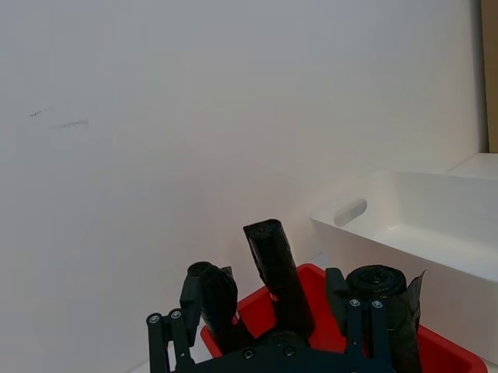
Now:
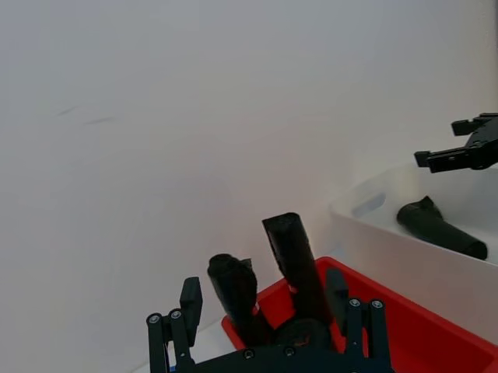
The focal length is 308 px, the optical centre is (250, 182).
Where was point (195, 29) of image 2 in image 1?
[178, 31]
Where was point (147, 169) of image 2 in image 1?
[125, 173]
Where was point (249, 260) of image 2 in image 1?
[229, 268]
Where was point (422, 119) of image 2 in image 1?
[402, 128]
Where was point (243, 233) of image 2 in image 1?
[224, 240]
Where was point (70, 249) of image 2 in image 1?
[40, 256]
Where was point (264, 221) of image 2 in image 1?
[245, 228]
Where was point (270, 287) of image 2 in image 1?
[250, 296]
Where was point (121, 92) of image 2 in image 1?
[100, 93]
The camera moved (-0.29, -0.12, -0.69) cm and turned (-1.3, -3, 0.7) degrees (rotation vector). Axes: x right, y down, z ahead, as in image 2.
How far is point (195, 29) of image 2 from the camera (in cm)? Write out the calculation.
Same point in image 1: (178, 31)
Lens distortion: small
With the camera's turn undone = (178, 31) rotated by (1.3, 3, -0.7) degrees = (192, 25)
Parallax in y = 25 - 29 = -4 px, too small to triangulate
Estimated depth ≈ 42.2 cm
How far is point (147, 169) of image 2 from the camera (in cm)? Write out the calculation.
Same point in image 1: (125, 173)
Lens distortion: small
With the camera's turn undone = (125, 173) rotated by (1.3, 3, -0.7) degrees = (143, 168)
Parallax in x = 143 - 147 = -4 px, too small to triangulate
Estimated depth ≈ 42.0 cm
